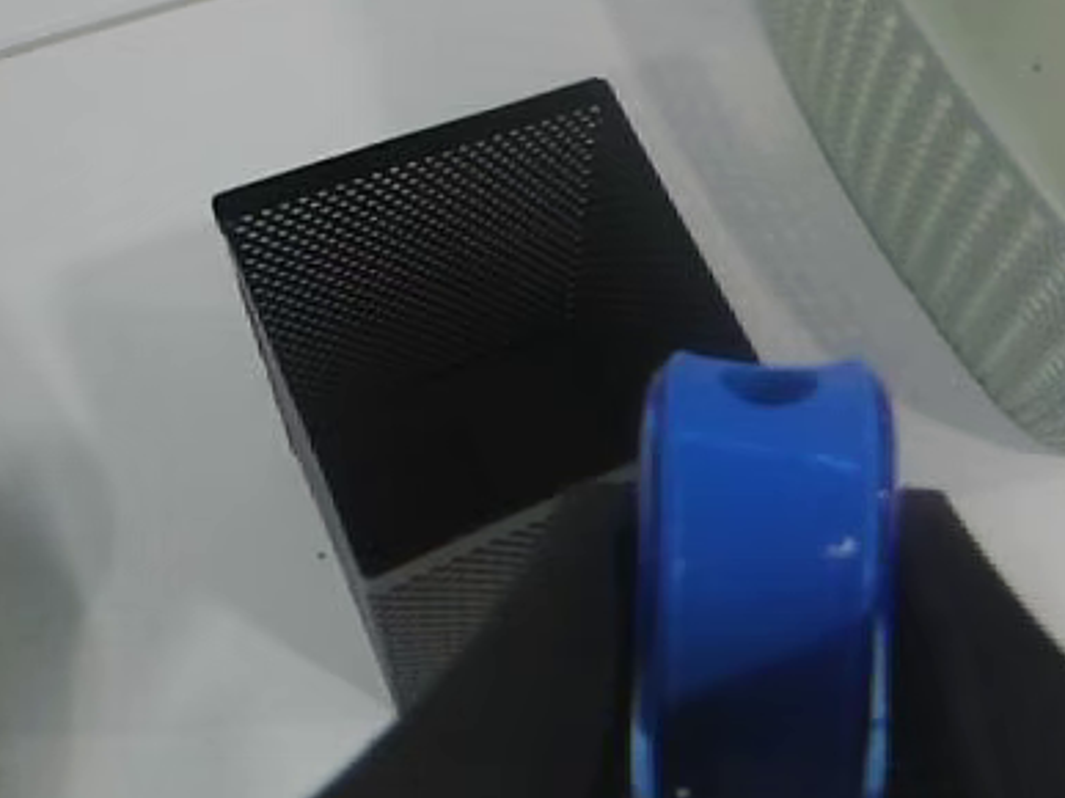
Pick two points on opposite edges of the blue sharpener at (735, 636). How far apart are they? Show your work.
Actual size ~ 1.8 cm
Edges: (637, 633), (888, 643)
Apparent size = sqrt((888 - 637)**2 + (643 - 633)**2) = 251 px
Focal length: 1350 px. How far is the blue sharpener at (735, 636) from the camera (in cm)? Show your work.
Distance from the camera = focal length * actual size / apparent size = 1350 * 1.8 / 251 = 9.7 cm
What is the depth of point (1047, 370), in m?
0.310
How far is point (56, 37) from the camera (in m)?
0.359
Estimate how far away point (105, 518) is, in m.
0.300
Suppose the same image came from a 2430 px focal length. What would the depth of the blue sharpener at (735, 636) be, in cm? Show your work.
Distance from the camera = focal length * actual size / apparent size = 2430 * 1.8 / 251 = 17.4 cm
